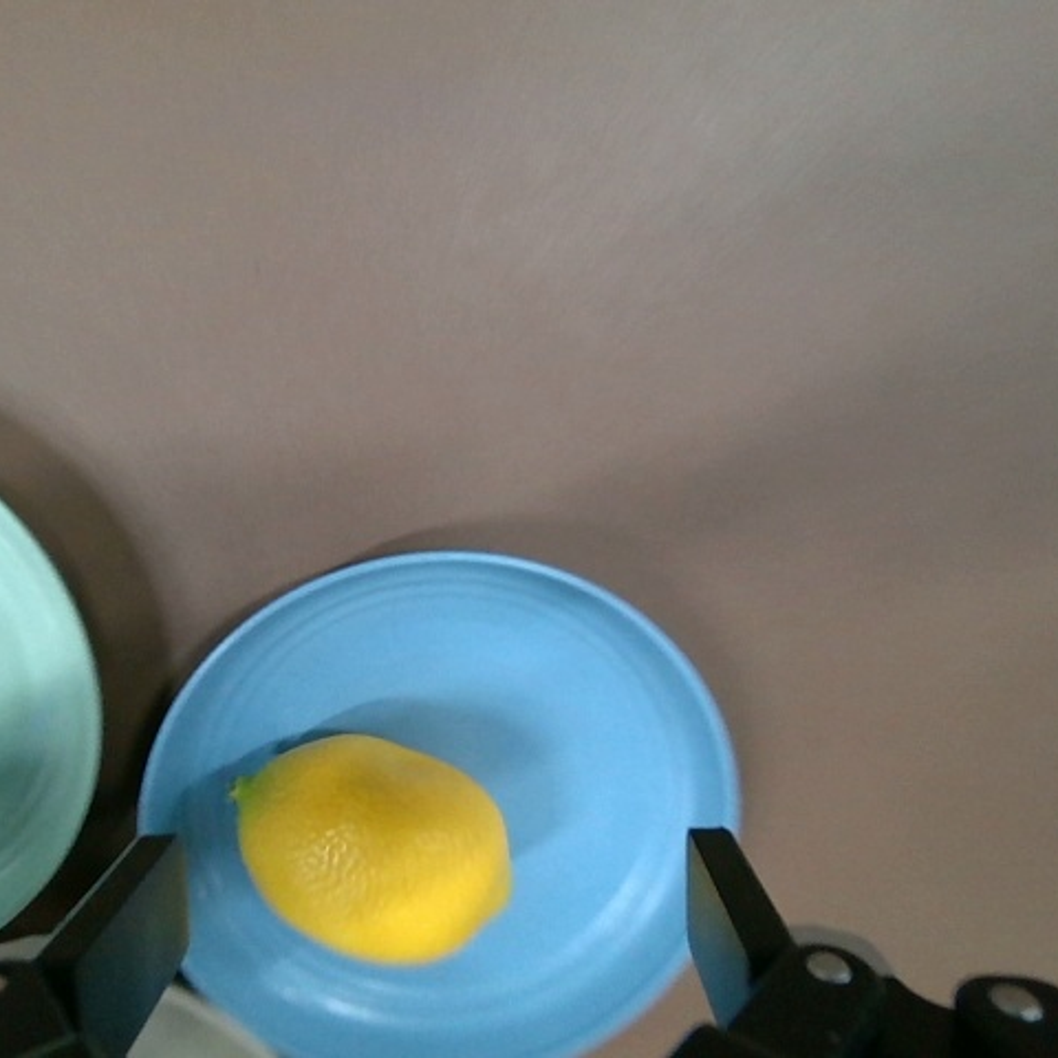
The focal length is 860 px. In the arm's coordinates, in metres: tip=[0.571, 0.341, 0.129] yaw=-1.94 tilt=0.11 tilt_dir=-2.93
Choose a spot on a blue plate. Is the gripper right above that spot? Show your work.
Blue plate: pixel (492, 662)
Spot straight below the gripper: (436, 627)
Error right in the image ≈ 0.019 m
Error up in the image ≈ -0.013 m
Image right, in the arm's axes = (cos(yaw), sin(yaw)) = (cos(-1.94), sin(-1.94)) = (-0.361, -0.933)
Image up, in the arm's axes = (-sin(yaw), cos(yaw)) = (0.933, -0.361)
Move = error right × image right + error up × image up = 0.019 × (-0.361, -0.933) + (-0.013) × (0.933, -0.361) = (-0.019, -0.013) m
Target = tip + move = (0.571, 0.341) + (-0.019, -0.013) = (0.552, 0.328) m
Length of the move = √((-0.019)² + (-0.013)²) = 0.023 m
Lined up (within 0.02 m)? 0.023 ≥ 0.02, so no
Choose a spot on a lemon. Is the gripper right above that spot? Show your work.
Lemon: pixel (373, 847)
Spot straight below the gripper: (436, 627)
Error right in the image ≈ -0.020 m
Error up in the image ≈ -0.051 m
Image right, in the arm's axes = (cos(yaw), sin(yaw)) = (cos(-1.94), sin(-1.94)) = (-0.361, -0.933)
Image up, in the arm's axes = (-sin(yaw), cos(yaw)) = (0.933, -0.361)
Move = error right × image right + error up × image up = -0.020 × (-0.361, -0.933) + (-0.051) × (0.933, -0.361) = (-0.040, 0.037) m
Target = tip + move = (0.571, 0.341) + (-0.040, 0.037) = (0.531, 0.378) m
Length of the move = √((-0.040)² + 0.037²) = 0.054 m
Lined up (within 0.02 m)? 0.054 ≥ 0.02, so no
